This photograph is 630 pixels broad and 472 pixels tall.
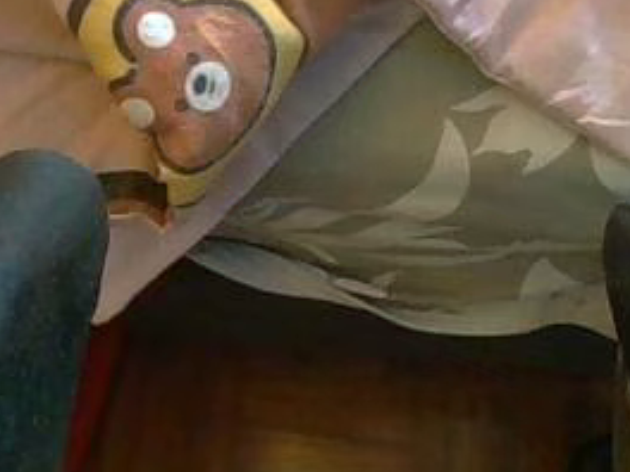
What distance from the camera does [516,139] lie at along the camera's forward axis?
0.33 metres

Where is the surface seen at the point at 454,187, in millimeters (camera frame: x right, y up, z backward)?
(51, 18, -351)

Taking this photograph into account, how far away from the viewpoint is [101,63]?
0.25 metres

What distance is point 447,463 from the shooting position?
70.6 centimetres

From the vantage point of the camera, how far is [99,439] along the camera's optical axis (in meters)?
0.75

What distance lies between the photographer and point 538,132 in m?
0.33

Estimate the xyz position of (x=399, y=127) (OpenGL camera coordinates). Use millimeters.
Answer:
(30, 38, -338)

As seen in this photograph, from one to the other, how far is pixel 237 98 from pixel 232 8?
2.4cm

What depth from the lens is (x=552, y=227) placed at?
0.37 metres

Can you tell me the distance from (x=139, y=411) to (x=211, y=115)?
534 millimetres

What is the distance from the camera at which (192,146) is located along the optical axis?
257 mm

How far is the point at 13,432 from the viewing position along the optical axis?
2.72 inches

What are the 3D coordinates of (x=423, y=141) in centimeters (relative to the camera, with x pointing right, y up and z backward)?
(3.8, 3.3, -34.0)

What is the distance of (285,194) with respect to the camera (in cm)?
37.0
